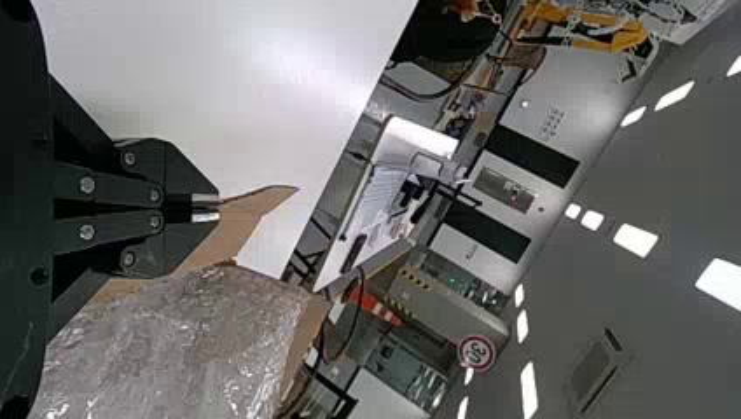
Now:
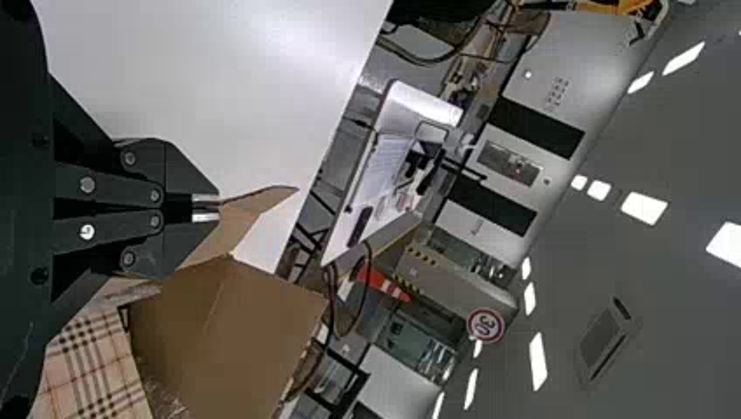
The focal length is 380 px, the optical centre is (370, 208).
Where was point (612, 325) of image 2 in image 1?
[603, 357]
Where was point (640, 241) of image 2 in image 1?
[630, 274]
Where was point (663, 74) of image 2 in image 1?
[655, 109]
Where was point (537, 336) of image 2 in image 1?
[528, 364]
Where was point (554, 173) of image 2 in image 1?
[549, 201]
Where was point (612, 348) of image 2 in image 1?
[603, 381]
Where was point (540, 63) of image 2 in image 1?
[536, 94]
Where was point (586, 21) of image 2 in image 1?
[580, 57]
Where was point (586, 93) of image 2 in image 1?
[580, 124]
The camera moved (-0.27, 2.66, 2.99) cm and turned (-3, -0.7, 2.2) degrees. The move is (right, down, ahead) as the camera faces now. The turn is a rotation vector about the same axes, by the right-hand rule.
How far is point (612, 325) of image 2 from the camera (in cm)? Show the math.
Match in image 1: (603, 357)
Lens distortion: small
Without the rotation = (603, 357) rotated by (3, 0.7, -2.2) degrees = (610, 327)
Shift in x = 610 − 612 = -2 px, too small to triangulate
Depth by eye ≈ 367.7 cm
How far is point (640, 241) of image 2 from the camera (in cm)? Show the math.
Match in image 1: (630, 274)
Lens distortion: small
Without the rotation = (630, 274) rotated by (3, 0.7, -2.2) degrees = (637, 244)
Shift in x = 637 − 640 = -3 px, too small to triangulate
Depth by eye ≈ 413.7 cm
